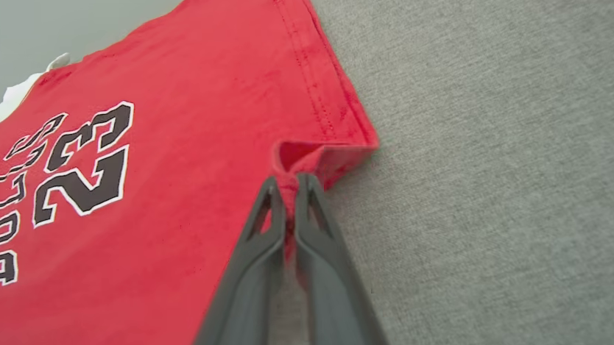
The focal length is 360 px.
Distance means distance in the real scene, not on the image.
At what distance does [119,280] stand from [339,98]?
0.142 meters

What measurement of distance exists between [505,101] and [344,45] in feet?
0.305

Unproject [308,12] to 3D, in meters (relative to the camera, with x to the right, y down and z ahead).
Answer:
(0.000, -0.104, 0.232)

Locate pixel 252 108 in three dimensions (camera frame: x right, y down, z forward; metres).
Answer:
(-0.032, -0.037, 0.204)

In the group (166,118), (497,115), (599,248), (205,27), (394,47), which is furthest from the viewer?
(205,27)

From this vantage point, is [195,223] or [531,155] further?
[195,223]

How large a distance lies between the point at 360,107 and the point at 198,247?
0.103 m

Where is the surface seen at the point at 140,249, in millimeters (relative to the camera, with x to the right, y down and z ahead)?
(-85, 39, 180)

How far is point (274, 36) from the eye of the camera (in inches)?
9.12

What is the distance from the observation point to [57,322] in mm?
171

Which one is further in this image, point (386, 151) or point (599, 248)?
point (386, 151)

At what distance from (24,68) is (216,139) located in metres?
0.815

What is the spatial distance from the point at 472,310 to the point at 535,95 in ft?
0.302

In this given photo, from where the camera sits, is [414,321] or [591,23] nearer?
[414,321]

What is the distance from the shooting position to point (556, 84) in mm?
156

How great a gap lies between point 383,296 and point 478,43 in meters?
0.129

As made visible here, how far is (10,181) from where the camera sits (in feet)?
0.859

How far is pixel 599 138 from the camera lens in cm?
14.1

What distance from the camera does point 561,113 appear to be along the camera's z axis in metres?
0.150

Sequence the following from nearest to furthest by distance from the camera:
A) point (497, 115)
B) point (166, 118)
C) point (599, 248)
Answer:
point (599, 248), point (497, 115), point (166, 118)

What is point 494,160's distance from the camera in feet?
0.494

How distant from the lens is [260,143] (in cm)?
18.7

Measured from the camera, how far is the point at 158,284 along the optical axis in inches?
6.51
